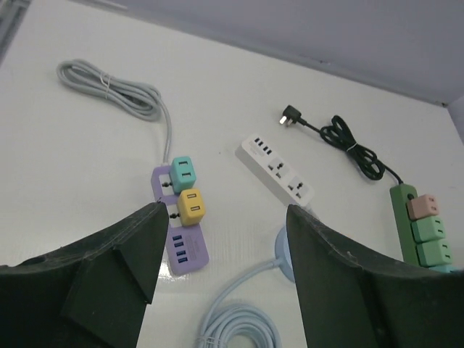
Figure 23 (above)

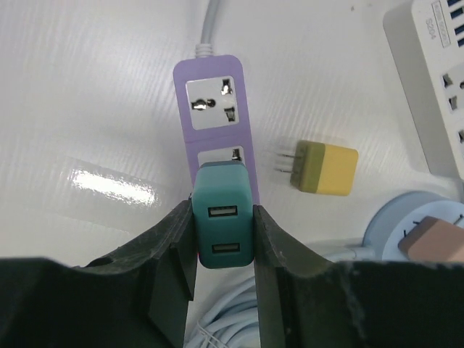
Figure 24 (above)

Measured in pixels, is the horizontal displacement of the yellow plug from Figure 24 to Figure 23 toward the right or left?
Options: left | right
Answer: left
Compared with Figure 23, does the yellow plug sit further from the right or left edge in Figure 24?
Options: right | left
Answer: left
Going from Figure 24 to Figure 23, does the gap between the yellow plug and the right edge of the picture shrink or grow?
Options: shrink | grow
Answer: grow
